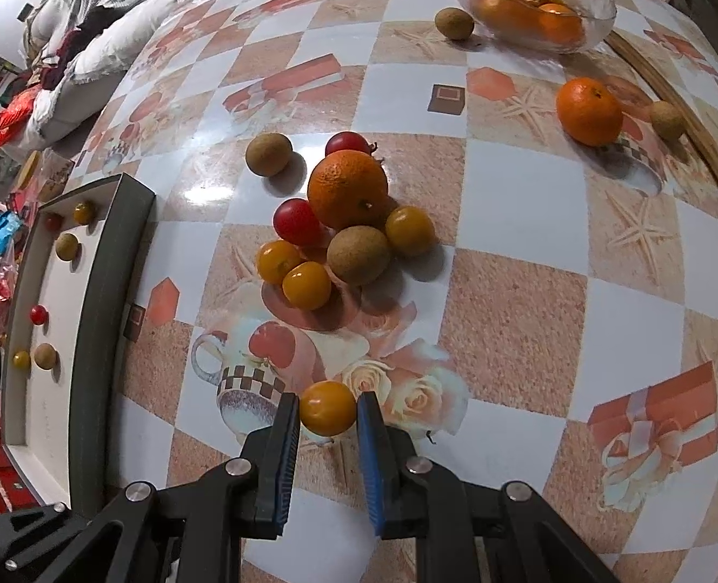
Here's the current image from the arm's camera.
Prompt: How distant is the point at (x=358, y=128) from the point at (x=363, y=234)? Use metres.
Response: 0.082 m

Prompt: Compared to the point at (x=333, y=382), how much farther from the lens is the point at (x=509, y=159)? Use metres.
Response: 0.029 m

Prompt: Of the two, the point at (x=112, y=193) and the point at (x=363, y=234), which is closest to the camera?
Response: the point at (x=363, y=234)

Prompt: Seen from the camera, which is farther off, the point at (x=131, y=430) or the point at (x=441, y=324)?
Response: the point at (x=131, y=430)

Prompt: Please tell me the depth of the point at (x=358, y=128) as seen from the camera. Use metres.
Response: 0.177 m

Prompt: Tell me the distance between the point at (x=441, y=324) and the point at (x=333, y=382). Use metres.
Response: 0.054 m

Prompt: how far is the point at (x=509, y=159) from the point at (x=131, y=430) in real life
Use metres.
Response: 0.285 m

